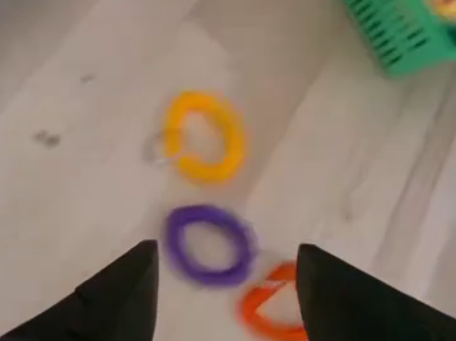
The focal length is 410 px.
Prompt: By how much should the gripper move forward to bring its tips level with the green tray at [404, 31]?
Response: about 20.2 centimetres

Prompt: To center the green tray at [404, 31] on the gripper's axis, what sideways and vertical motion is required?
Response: 13.7 centimetres to the right; 6.1 centimetres up

